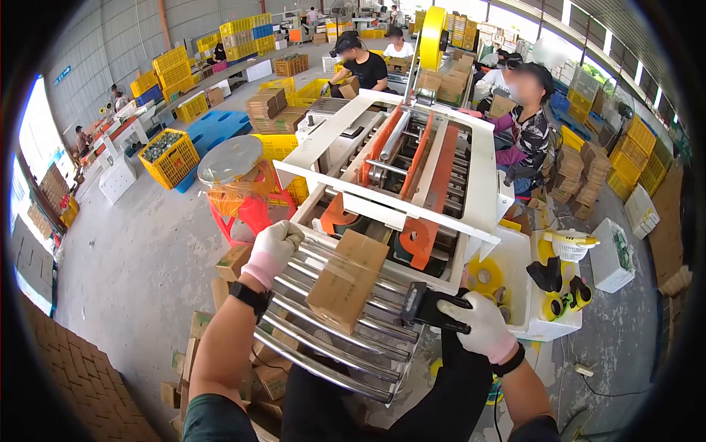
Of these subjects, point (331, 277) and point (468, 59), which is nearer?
point (331, 277)

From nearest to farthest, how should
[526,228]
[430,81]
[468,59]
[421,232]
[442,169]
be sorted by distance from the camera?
[421,232], [442,169], [526,228], [430,81], [468,59]

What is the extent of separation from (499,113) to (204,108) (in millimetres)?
4083

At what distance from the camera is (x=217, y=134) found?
196.3cm

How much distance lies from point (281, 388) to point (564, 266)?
4.406ft

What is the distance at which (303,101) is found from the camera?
76.94 inches

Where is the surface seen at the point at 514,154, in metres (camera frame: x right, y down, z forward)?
(0.912, -0.344, 1.033)

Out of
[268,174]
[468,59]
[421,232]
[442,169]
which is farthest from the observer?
[468,59]

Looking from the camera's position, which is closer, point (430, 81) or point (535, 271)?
point (535, 271)

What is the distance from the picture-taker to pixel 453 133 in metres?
0.854

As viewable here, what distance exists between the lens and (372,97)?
0.783 metres

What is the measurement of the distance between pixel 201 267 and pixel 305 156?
1.158 meters

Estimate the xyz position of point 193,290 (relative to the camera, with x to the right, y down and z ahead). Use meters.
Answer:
(-0.998, 0.466, 1.057)

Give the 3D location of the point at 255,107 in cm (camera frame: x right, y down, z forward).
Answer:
(-80.0, -84.6, 150.8)

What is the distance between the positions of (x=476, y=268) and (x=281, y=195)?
1.197m

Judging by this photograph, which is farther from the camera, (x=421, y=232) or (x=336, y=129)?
(x=336, y=129)

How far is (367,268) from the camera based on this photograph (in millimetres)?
430

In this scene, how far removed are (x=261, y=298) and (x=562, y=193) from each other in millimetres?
2385

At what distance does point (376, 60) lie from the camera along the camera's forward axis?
2.016 meters

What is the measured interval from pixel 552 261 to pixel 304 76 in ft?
14.128

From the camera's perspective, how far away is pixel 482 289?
952 millimetres

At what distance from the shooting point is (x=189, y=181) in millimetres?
1567

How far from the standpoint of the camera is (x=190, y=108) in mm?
2605
